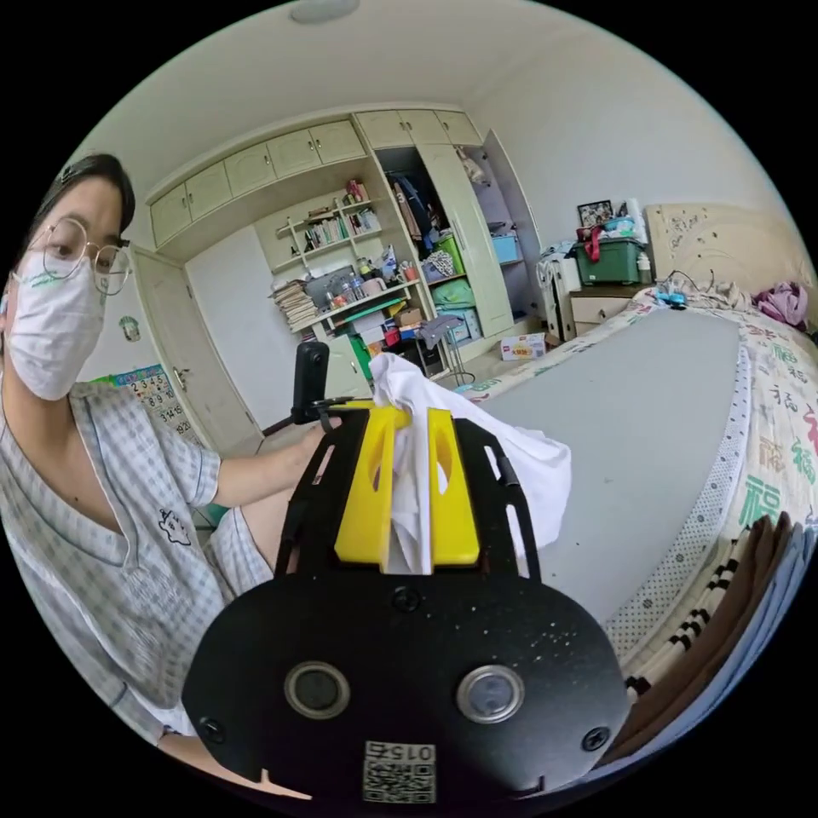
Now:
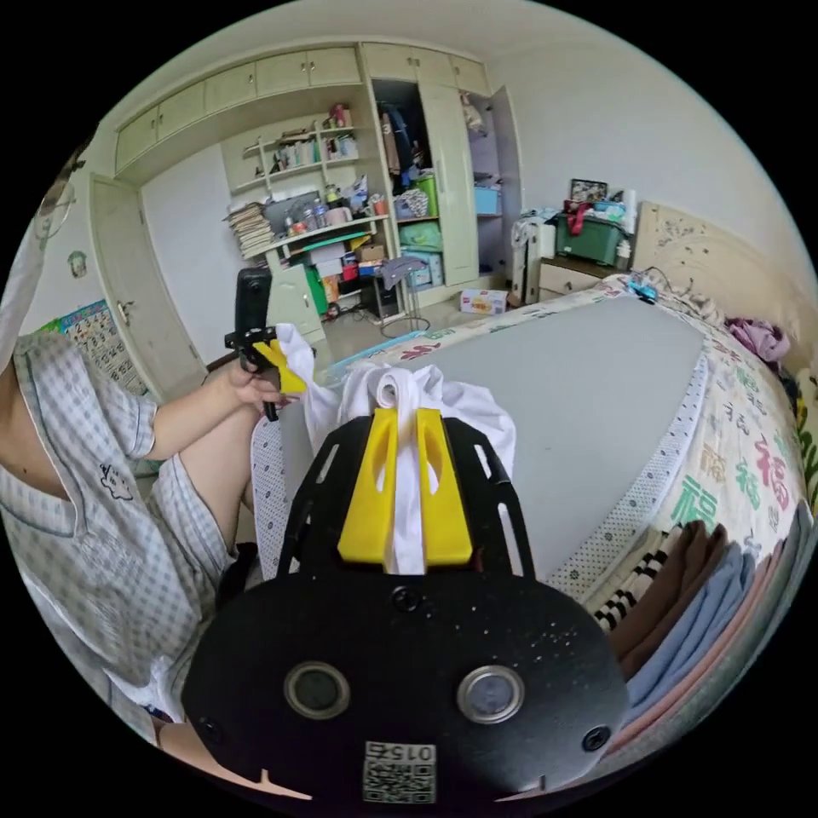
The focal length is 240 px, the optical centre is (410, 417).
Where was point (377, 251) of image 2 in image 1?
[415, 315]
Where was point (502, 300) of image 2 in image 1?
[541, 342]
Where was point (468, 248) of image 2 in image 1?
[498, 298]
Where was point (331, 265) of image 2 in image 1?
[374, 332]
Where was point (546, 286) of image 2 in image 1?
[581, 319]
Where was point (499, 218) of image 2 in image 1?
[522, 263]
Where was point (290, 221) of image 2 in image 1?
[330, 295]
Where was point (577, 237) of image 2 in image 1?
[598, 263]
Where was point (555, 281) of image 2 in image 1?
[588, 312]
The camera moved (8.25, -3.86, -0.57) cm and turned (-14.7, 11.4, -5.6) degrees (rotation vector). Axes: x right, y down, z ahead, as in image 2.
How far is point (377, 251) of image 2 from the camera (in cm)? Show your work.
Match in image 1: (415, 315)
Lens distortion: too large to triangulate
Depth by eye ≈ 241.6 cm
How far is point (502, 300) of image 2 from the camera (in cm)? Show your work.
Match in image 1: (541, 342)
Lens distortion: too large to triangulate
Depth by eye ≈ 239.9 cm
